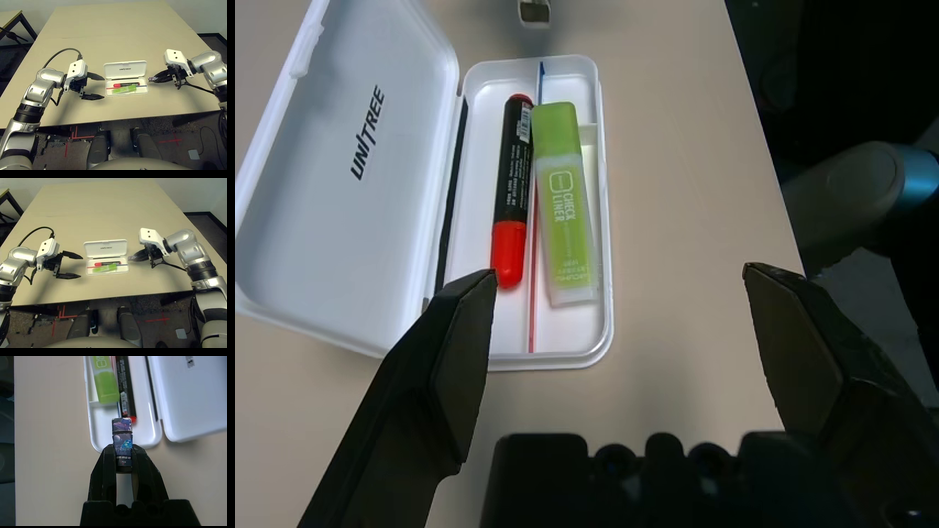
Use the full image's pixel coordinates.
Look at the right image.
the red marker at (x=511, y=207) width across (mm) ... 17
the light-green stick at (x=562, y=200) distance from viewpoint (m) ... 0.23
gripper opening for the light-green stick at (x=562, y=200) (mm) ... 26
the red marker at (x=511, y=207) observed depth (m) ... 0.23
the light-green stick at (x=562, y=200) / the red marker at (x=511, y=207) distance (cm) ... 3
